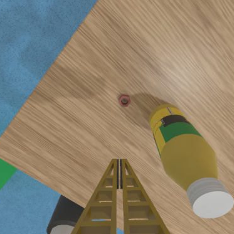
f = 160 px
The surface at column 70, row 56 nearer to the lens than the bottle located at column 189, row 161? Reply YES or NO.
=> NO
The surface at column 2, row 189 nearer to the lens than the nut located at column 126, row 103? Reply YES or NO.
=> NO
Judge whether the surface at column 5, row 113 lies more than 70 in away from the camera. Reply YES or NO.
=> NO
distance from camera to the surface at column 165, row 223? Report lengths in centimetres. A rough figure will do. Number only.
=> 37
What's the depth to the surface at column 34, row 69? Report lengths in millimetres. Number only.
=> 989
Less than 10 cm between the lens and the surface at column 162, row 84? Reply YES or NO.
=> NO
